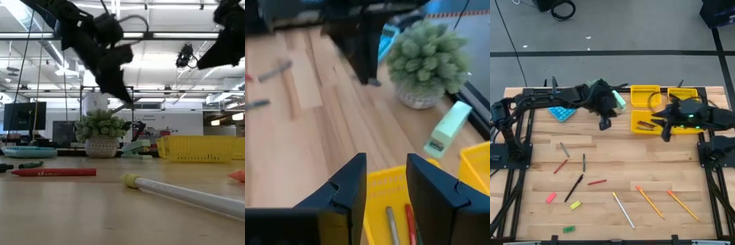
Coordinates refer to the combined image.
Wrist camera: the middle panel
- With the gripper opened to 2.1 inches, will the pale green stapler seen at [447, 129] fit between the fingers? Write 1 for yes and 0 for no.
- 1
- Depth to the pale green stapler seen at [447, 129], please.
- about 13.1 inches
